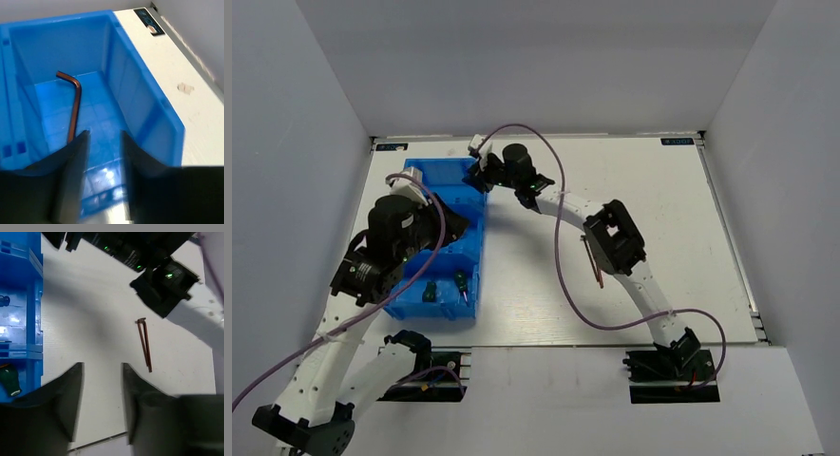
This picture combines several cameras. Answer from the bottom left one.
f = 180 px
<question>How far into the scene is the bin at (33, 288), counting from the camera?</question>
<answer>342 mm</answer>
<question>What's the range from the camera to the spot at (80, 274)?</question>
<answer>453 mm</answer>
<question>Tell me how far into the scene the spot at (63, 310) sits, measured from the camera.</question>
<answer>419 mm</answer>
